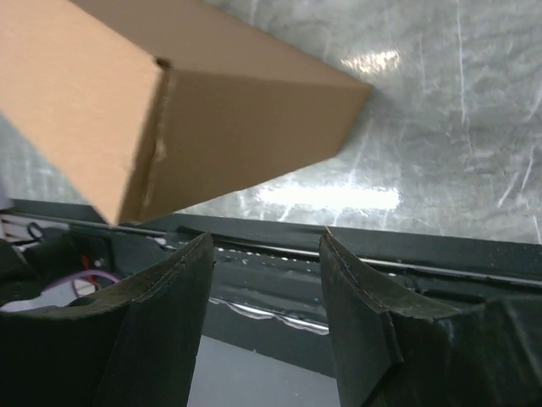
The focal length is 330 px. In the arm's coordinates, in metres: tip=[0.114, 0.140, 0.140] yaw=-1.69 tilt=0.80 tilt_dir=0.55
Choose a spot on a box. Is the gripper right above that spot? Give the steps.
Box: pixel (164, 105)
Spot straight below the gripper: (366, 184)
Error right in the image ≈ -0.006 m
Error up in the image ≈ 0.059 m
Image right, in the arm's axes = (cos(yaw), sin(yaw)) = (cos(-1.69), sin(-1.69)) = (-0.119, -0.993)
Image up, in the arm's axes = (-sin(yaw), cos(yaw)) = (0.993, -0.119)
Move = error right × image right + error up × image up = -0.006 × (-0.119, -0.993) + 0.059 × (0.993, -0.119) = (0.059, -0.001) m
Target = tip + move = (0.114, 0.140) + (0.059, -0.001) = (0.173, 0.139) m
Length of the move = √(0.059² + (-0.001)²) = 0.059 m
Lined up (within 0.02 m)? 0.059 ≥ 0.02, so no
